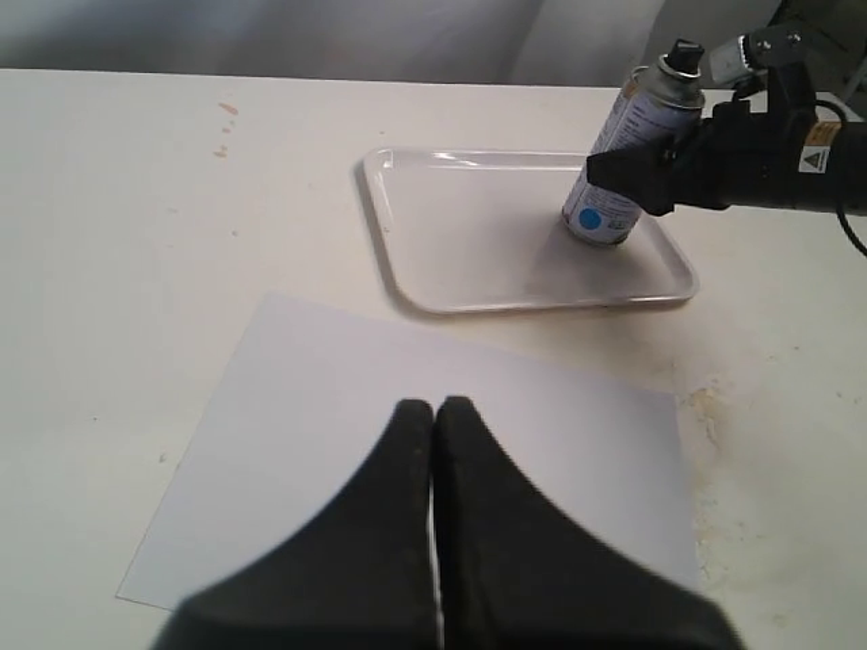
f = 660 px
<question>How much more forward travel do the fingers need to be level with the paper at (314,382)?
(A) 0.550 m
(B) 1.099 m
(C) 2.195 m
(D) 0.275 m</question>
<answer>D</answer>
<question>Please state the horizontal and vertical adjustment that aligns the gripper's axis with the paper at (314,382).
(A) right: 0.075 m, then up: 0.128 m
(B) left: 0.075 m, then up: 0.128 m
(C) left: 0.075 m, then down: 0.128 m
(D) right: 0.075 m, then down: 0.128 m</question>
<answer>C</answer>
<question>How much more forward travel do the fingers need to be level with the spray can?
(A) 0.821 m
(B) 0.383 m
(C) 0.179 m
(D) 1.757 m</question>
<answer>B</answer>
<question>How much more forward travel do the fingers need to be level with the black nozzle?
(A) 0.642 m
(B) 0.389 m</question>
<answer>B</answer>
